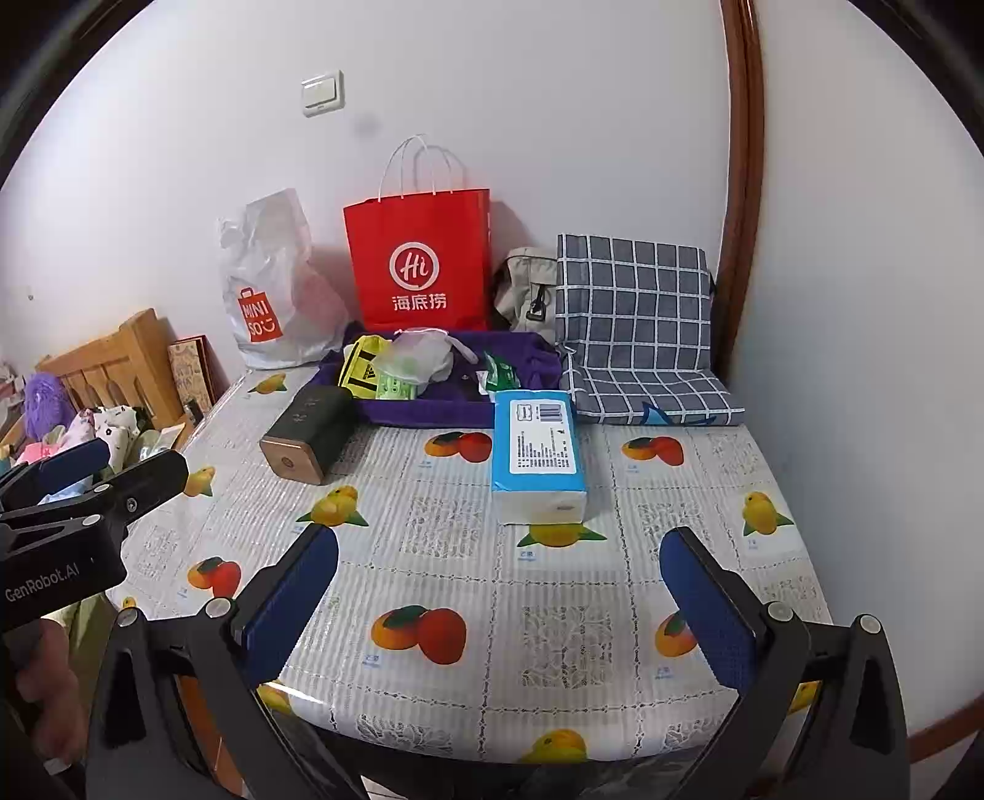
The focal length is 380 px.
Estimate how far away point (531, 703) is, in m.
0.23
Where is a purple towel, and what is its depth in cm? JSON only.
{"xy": [449, 404], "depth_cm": 48.3}
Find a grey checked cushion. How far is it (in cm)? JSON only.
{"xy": [633, 304], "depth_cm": 55.1}
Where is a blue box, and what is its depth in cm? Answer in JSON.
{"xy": [538, 476], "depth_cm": 35.4}
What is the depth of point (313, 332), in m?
0.60
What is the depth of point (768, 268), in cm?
53.9
